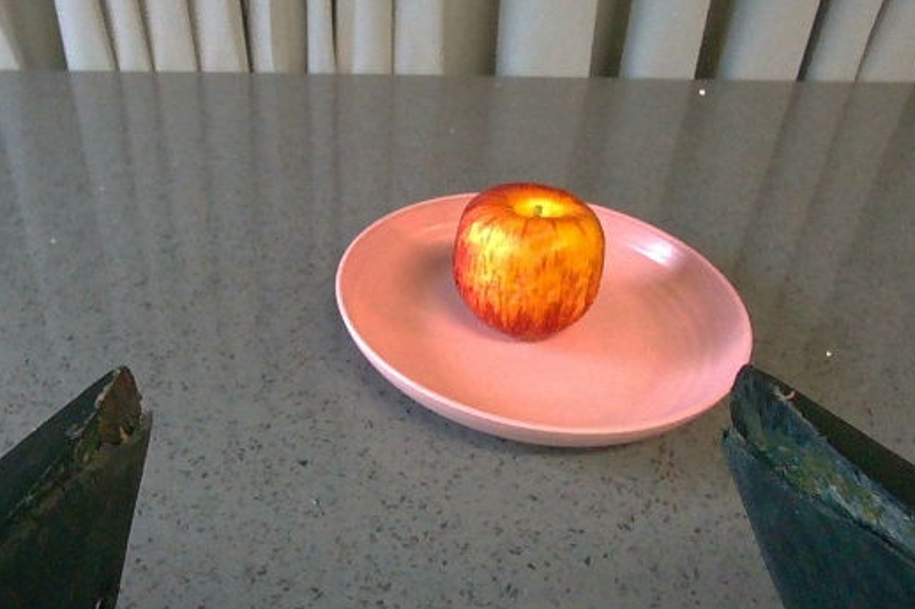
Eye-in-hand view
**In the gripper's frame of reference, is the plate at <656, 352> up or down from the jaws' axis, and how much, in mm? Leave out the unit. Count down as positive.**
147

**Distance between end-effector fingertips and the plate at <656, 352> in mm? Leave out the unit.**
268

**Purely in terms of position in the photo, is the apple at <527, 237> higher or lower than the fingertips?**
higher

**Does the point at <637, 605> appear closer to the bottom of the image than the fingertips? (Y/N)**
Y

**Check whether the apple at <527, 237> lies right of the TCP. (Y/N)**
Y

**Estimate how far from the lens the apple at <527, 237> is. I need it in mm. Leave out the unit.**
311

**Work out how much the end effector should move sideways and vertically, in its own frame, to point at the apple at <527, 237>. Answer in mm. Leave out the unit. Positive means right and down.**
(65, 89)

